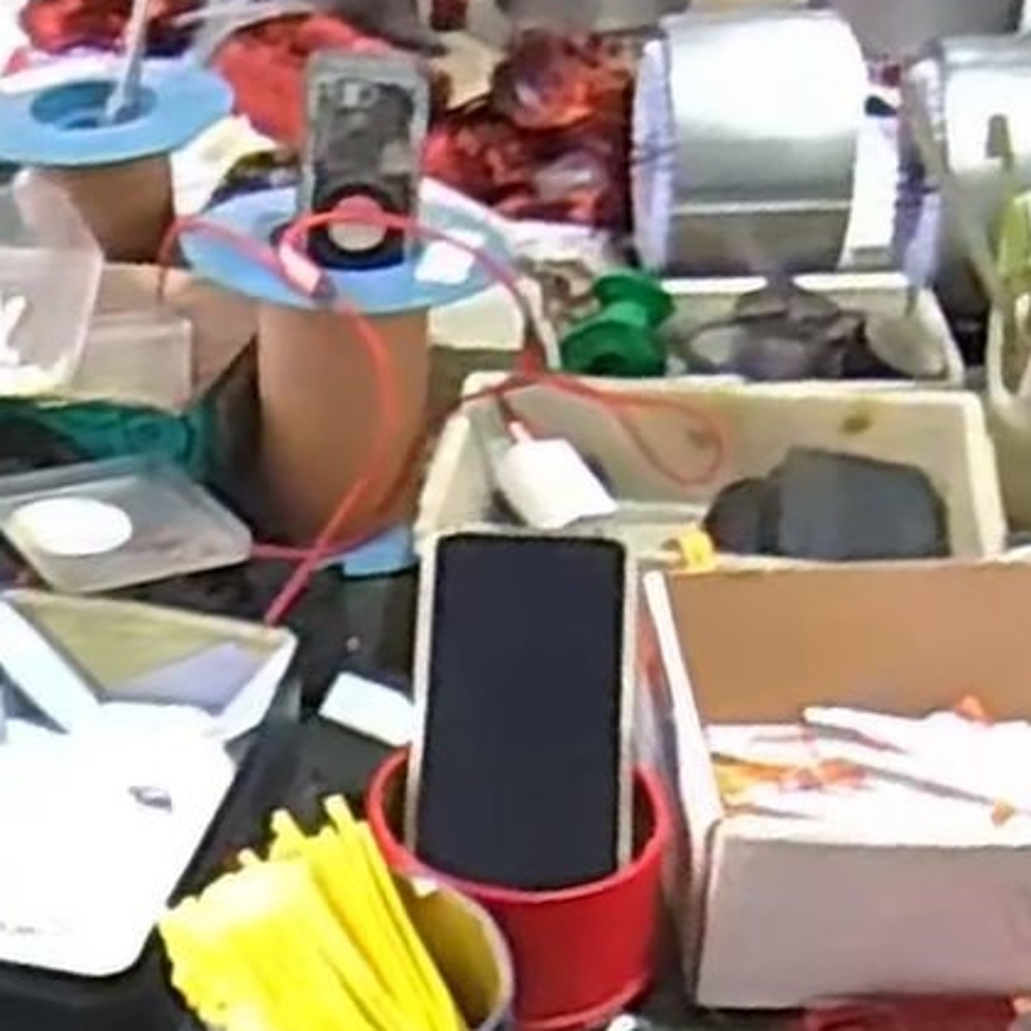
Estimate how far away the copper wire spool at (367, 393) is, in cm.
92.4
